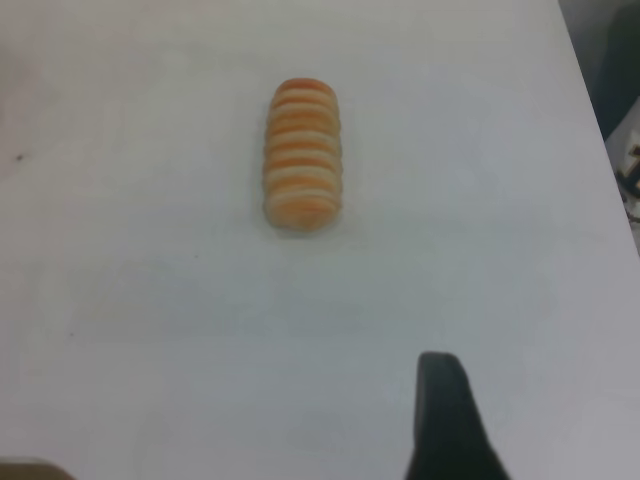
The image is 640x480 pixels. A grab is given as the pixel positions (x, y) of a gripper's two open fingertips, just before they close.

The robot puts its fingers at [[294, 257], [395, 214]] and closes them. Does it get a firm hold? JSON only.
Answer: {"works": false, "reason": "slips"}

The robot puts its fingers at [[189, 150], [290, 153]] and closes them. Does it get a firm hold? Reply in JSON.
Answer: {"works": false, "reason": "finger_hits_object"}

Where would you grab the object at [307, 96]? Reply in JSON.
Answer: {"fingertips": [[251, 158], [351, 163]]}

